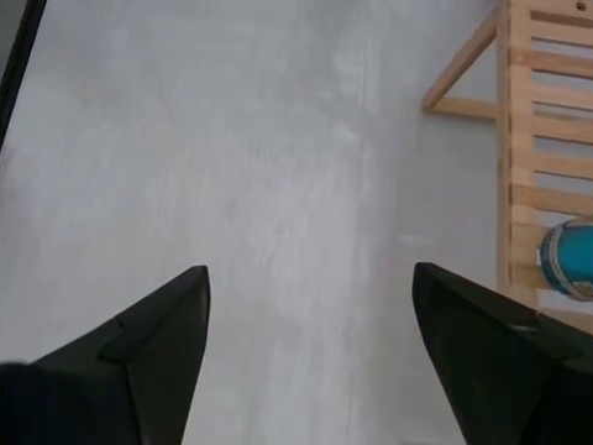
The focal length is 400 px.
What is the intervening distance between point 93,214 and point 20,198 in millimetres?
81

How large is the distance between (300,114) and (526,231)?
0.275m

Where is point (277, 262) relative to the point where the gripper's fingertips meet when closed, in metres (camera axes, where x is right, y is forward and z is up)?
(-0.025, 0.316, -0.024)

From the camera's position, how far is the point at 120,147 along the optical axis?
436 mm

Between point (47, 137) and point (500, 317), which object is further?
point (47, 137)

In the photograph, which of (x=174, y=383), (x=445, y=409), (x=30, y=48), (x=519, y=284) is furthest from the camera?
(x=30, y=48)

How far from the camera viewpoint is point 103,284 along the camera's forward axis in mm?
401

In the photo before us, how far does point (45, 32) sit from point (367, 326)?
50.3 cm

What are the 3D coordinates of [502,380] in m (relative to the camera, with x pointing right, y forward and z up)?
(0.036, 0.073, -0.028)

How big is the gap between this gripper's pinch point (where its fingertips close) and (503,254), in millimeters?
220

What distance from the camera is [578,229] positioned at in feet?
0.789

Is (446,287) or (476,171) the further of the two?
(476,171)

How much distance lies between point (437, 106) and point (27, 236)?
477mm

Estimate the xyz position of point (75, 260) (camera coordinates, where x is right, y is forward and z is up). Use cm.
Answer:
(-22.9, 40.4, -3.9)

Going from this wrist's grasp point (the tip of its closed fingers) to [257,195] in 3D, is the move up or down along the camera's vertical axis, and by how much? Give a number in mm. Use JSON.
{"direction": "up", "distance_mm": 48}

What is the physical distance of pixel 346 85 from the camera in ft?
1.587

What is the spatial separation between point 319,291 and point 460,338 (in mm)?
343

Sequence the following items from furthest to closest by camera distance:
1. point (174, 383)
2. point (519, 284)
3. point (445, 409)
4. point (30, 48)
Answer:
1. point (30, 48)
2. point (445, 409)
3. point (519, 284)
4. point (174, 383)

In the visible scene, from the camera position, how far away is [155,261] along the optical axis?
41.2cm

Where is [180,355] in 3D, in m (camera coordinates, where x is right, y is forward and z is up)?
(-0.023, 0.080, -0.027)

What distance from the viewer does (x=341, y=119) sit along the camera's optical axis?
473 millimetres

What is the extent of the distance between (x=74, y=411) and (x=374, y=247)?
0.412 meters

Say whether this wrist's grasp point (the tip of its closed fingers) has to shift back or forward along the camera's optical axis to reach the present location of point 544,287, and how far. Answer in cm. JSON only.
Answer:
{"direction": "forward", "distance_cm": 16.2}

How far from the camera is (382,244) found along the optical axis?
443mm

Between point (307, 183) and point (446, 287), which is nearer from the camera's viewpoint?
point (446, 287)

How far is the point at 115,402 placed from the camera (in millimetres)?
53

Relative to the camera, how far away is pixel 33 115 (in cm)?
43.5
